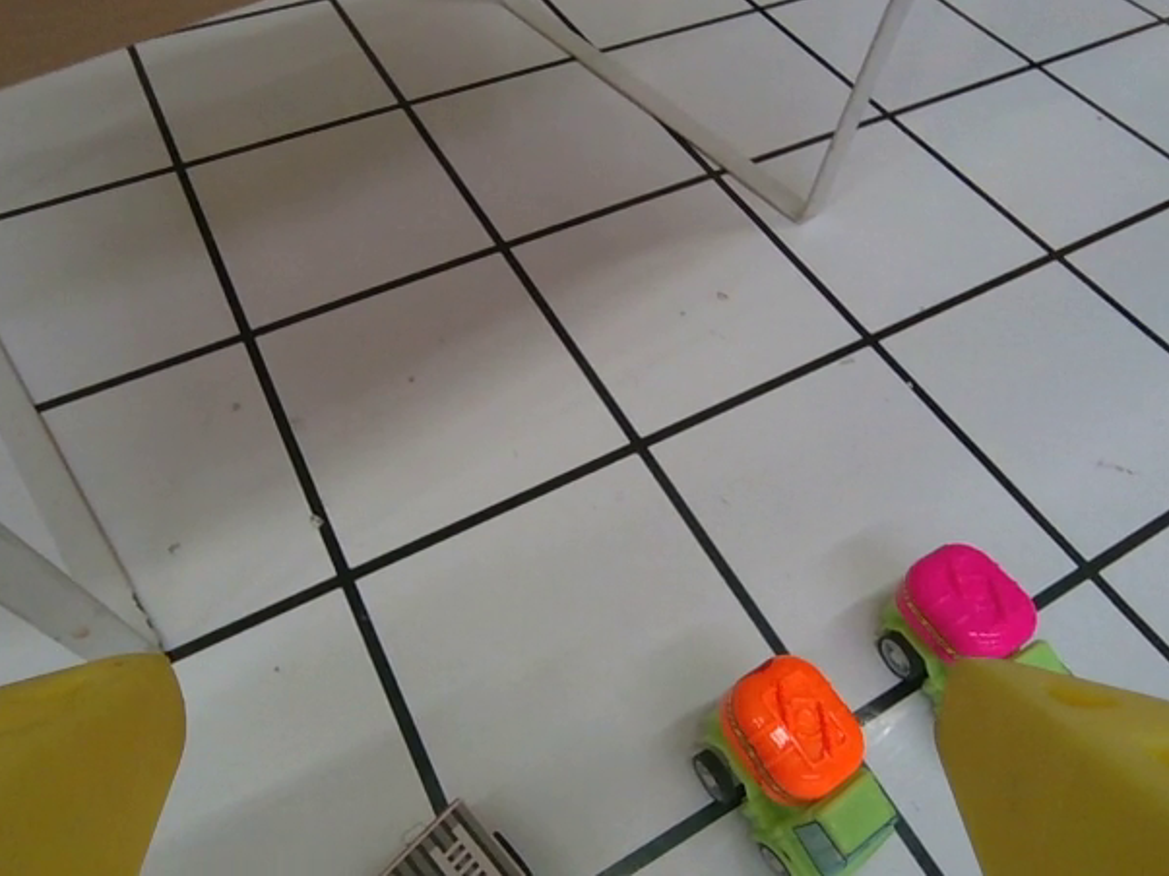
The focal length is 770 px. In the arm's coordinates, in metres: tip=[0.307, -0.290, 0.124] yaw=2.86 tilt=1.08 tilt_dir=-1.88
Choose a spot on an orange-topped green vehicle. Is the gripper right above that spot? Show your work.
Orange-topped green vehicle: at (799, 745)
Going straight down, the gripper lands at: (526, 825)
Error right in the image ≈ 0.059 m
Error up in the image ≈ 0.012 m
Image right, in the arm's axes = (cos(yaw), sin(yaw)) = (cos(2.86), sin(2.86)) = (-0.961, 0.278)
Image up, in the arm's axes = (-sin(yaw), cos(yaw)) = (-0.278, -0.961)
Move = error right × image right + error up × image up = 0.059 × (-0.961, 0.278) + 0.012 × (-0.278, -0.961) = (-0.060, 0.005) m
Target = tip + move = (0.307, -0.290) + (-0.060, 0.005) = (0.247, -0.285) m
Length of the move = √((-0.060)² + 0.005²) = 0.060 m
Lined up (within 0.02 m)? 0.060 ≥ 0.02, so no
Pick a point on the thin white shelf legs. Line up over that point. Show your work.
Thin white shelf legs: at (59, 497)
Going straight down, the gripper lands at: (526, 825)
Error right in the image ≈ -0.143 m
Error up in the image ≈ 0.086 m
Image right, in the arm's axes = (cos(yaw), sin(yaw)) = (cos(2.86), sin(2.86)) = (-0.961, 0.278)
Image up, in the arm's axes = (-sin(yaw), cos(yaw)) = (-0.278, -0.961)
Move = error right × image right + error up × image up = -0.143 × (-0.961, 0.278) + 0.086 × (-0.278, -0.961) = (0.114, -0.122) m
Target = tip + move = (0.307, -0.290) + (0.114, -0.122) = (0.421, -0.412) m
Length of the move = √(0.114² + (-0.122)²) = 0.167 m
Lined up to begin with (within 0.02 m)? 0.167 ≥ 0.02, so no
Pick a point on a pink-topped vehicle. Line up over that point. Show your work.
Pink-topped vehicle: at (966, 605)
Going straight down, the gripper lands at: (526, 825)
Error right in the image ≈ 0.107 m
Error up in the image ≈ 0.044 m
Image right, in the arm's axes = (cos(yaw), sin(yaw)) = (cos(2.86), sin(2.86)) = (-0.961, 0.278)
Image up, in the arm's axes = (-sin(yaw), cos(yaw)) = (-0.278, -0.961)
Move = error right × image right + error up × image up = 0.107 × (-0.961, 0.278) + 0.044 × (-0.278, -0.961) = (-0.115, -0.013) m
Target = tip + move = (0.307, -0.290) + (-0.115, -0.013) = (0.192, -0.303) m
Length of the move = √((-0.115)² + (-0.013)²) = 0.116 m
Lined up to begin with (within 0.02 m)? 0.116 ≥ 0.02, so no
